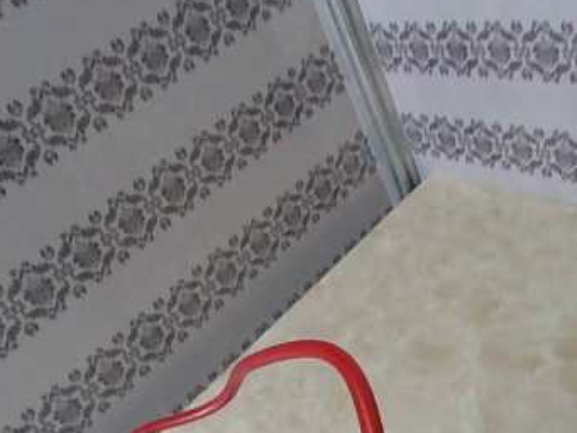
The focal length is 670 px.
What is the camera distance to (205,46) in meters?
0.775

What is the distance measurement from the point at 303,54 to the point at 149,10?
0.208 metres

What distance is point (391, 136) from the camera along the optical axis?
3.098 feet

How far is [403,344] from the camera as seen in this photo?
0.721 meters

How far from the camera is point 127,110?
73.6 cm

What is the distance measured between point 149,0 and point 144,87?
0.289ft

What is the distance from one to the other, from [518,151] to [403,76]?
0.184 m

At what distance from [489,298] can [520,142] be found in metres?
0.203

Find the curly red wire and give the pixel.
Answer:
[371,425]

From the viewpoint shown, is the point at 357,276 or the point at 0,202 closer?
the point at 0,202

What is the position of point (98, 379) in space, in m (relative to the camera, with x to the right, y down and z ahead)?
(-0.212, 0.186, 0.776)

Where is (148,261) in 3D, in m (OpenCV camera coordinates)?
(-0.158, 0.052, 0.786)

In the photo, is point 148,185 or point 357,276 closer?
point 148,185

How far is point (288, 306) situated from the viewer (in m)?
0.925

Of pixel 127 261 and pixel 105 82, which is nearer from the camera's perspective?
pixel 105 82

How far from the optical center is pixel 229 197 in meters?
0.833

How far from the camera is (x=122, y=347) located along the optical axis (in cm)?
78.5

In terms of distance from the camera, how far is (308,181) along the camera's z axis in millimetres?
905
